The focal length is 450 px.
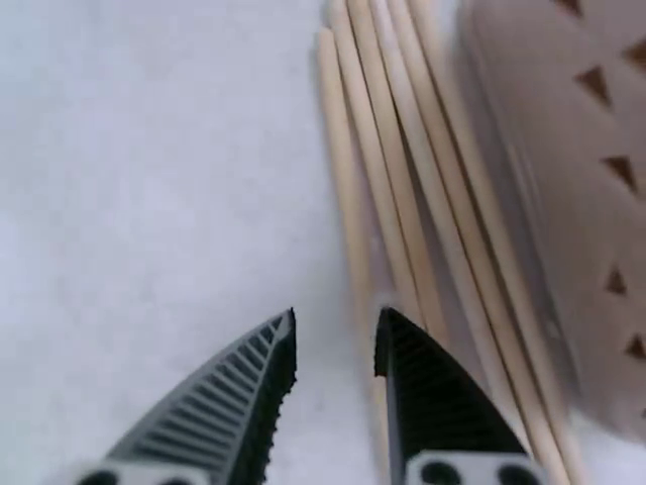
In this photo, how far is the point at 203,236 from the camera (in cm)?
14.3

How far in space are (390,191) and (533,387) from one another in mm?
69

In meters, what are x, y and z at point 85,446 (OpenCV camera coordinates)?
(-0.080, 0.068, 0.153)

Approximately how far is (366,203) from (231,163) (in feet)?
0.142

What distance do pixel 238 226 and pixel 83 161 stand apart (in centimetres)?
5.4

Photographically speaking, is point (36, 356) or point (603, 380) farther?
point (36, 356)

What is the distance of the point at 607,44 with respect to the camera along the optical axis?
7.2cm

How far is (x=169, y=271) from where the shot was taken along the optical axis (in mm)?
145

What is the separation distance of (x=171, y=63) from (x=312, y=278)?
78 millimetres

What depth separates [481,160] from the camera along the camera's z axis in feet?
0.422

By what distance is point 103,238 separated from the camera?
14.6 centimetres

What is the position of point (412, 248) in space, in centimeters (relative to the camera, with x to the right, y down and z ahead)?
(2.6, 0.1, 13.2)

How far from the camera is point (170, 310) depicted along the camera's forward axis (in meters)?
0.146

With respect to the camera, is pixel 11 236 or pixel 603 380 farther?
pixel 11 236

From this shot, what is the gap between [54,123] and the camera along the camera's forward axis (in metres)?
0.145

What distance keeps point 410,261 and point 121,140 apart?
96mm

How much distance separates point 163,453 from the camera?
0.262 ft

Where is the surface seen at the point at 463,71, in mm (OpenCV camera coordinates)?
(39, -48, 129)

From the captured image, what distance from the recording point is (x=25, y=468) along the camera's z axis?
15.6 cm

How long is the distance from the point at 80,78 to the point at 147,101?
0.076ft
